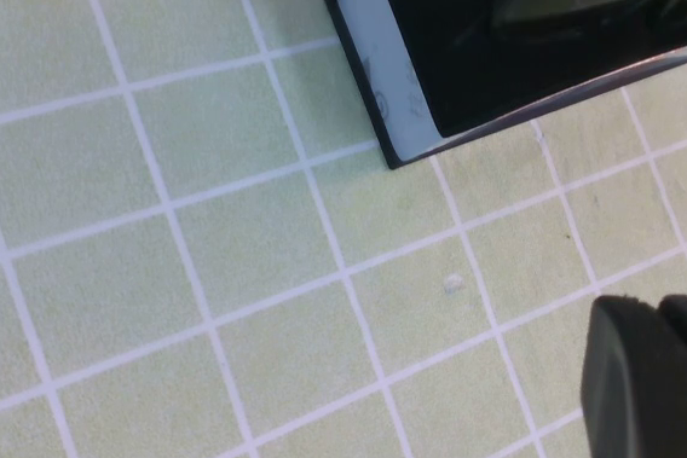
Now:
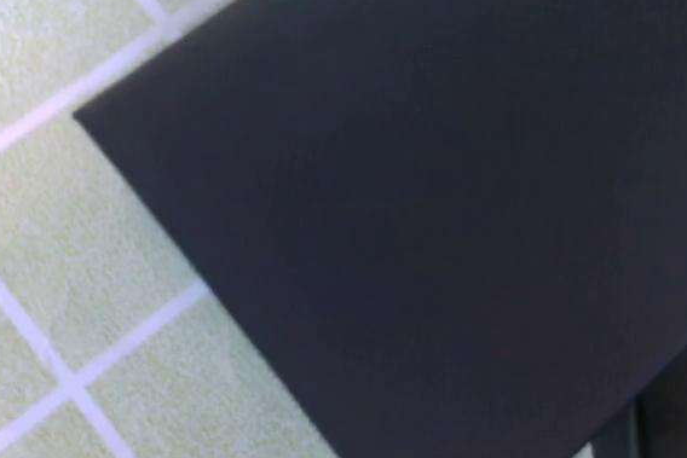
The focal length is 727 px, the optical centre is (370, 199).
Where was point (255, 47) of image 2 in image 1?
out of view
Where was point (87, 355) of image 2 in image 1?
[275, 48]
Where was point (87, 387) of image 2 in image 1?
[272, 61]
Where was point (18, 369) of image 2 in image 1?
[244, 40]
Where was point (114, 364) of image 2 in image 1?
[286, 57]
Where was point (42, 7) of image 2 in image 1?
out of view
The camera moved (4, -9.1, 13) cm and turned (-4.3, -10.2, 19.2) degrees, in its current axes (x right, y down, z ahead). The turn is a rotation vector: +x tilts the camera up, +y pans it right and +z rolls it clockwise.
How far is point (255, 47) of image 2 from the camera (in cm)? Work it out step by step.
Same point in image 1: out of view, so can't triangulate
Estimated depth ~ 9.3 cm
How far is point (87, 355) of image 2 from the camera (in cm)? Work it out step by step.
Same point in image 1: (275, 48)
Lens distortion: small
With the camera's turn undone = (275, 48) rotated by (4.3, 10.2, -19.2) degrees = (349, 12)
Disparity in y = 12 - 355 = -343 px
Pixels from centre = 12 - 199 = -187 px
Depth = (focal length * move down - pixels from centre * move ahead) / disparity = (727 * (-9.1) - (-187) * 13) / (-343) = (-6615.7 - (-2431)) / (-343) = -4184.7 / (-343) = 12.2 cm
